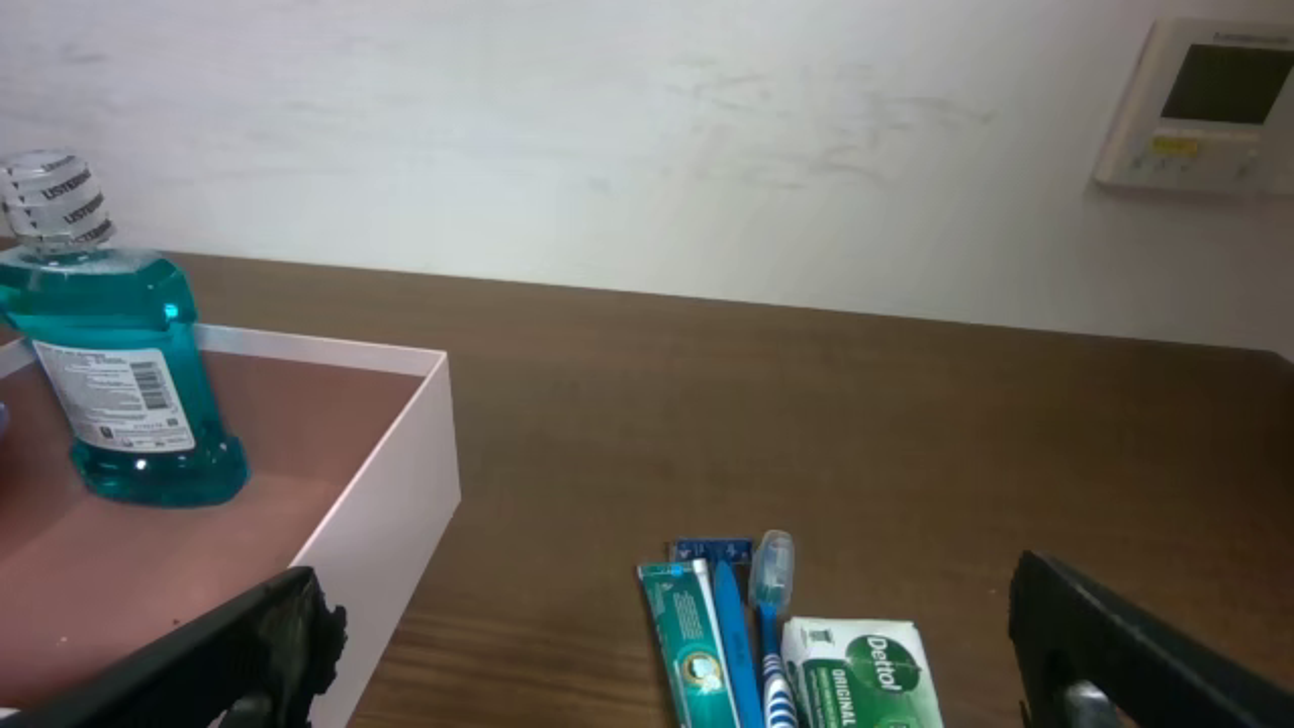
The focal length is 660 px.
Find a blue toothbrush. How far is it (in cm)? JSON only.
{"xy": [775, 557], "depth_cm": 30.6}
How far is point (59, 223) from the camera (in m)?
0.258
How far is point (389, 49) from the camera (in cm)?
54.9
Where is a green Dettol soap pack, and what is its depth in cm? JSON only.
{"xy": [856, 658], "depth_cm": 25.1}
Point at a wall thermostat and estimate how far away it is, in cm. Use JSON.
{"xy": [1202, 132], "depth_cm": 53.4}
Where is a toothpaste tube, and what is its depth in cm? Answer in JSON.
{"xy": [676, 583], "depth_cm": 30.5}
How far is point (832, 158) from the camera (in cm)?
56.9
